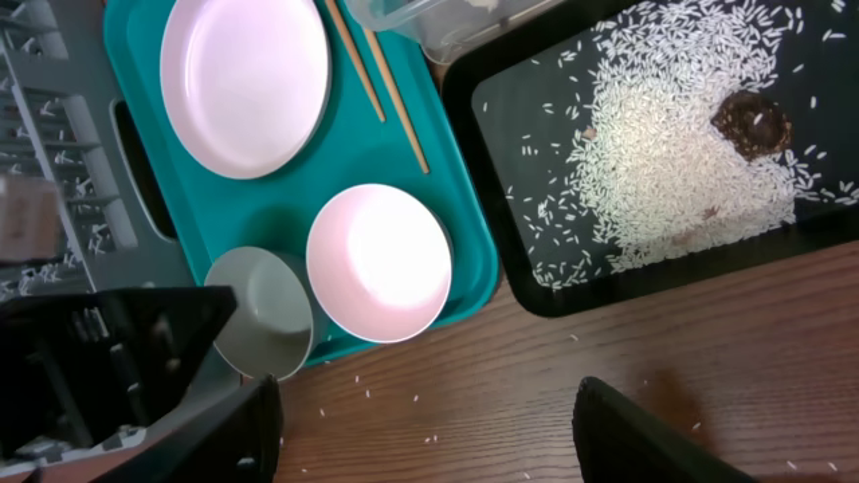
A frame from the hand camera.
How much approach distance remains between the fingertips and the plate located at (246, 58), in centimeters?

Approximately 34.8 cm.

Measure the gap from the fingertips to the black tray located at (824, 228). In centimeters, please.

Approximately 28.8 cm.

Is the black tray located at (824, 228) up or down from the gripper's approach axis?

Down.

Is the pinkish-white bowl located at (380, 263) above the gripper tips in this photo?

Yes.

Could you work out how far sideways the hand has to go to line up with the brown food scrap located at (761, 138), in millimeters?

204 mm to the right.

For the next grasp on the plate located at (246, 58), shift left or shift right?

Left.

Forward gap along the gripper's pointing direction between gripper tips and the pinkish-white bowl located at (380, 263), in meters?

Approximately 0.254 m.

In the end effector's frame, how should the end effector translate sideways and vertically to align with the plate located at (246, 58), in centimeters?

16.3 cm to the left, 5.8 cm up.

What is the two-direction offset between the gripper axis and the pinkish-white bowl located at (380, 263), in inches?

1.6 in to the left, 3.9 in down.

